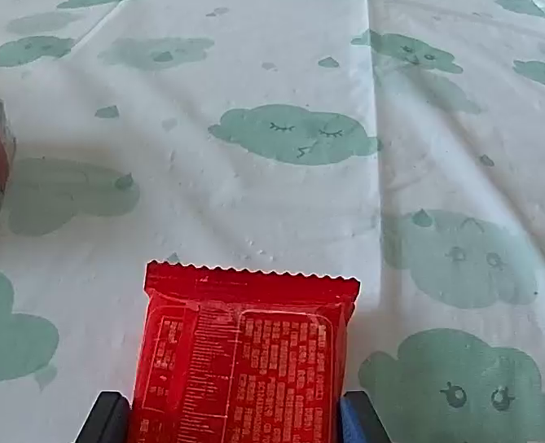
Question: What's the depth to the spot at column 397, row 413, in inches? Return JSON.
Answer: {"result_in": 5.0}

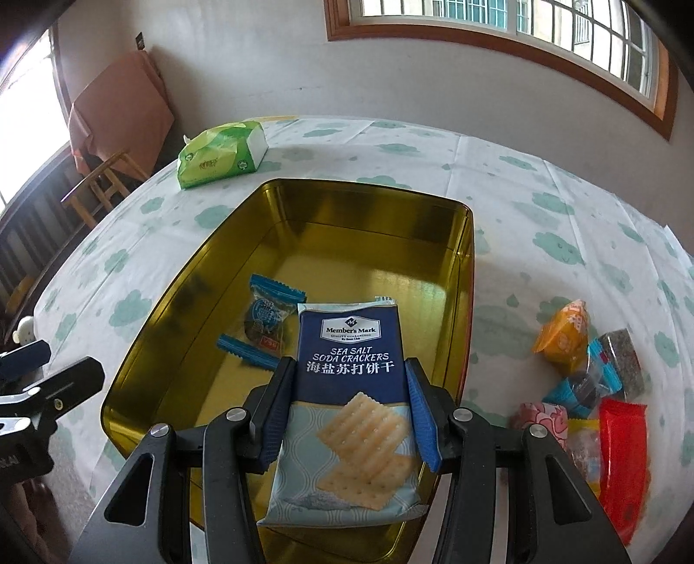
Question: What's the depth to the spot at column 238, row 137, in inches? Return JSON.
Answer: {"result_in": 12.1}

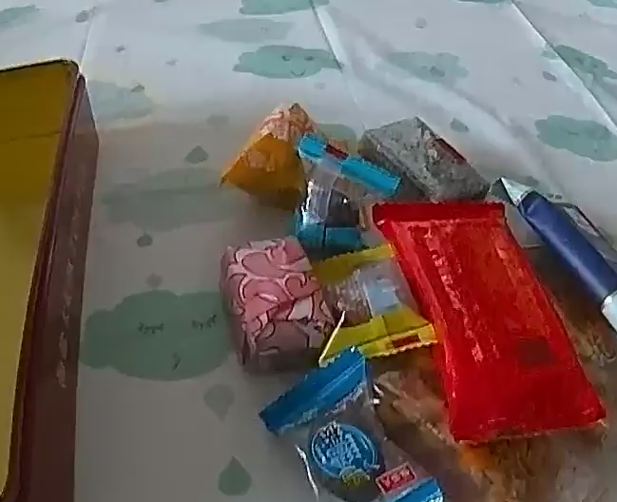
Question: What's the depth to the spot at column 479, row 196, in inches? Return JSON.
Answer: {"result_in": 10.2}

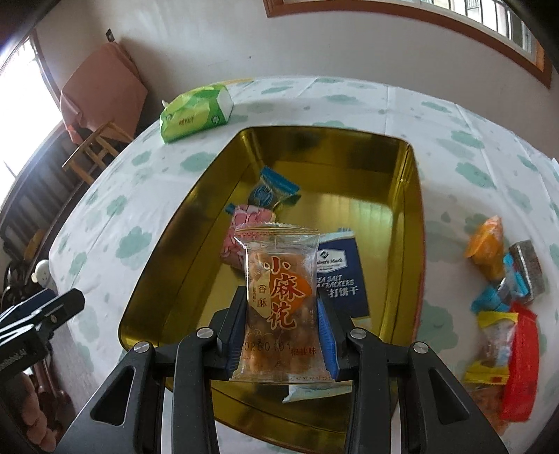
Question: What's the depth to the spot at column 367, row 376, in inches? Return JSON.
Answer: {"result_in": 2.1}

